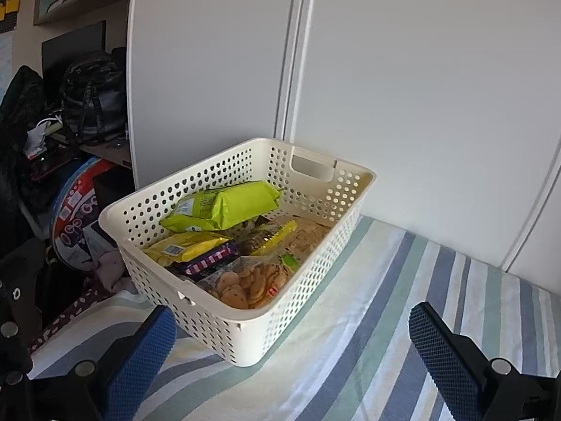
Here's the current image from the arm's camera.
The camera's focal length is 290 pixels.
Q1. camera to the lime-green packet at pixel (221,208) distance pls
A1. around 28.7 cm

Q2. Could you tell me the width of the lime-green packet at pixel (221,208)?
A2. around 4.4 cm

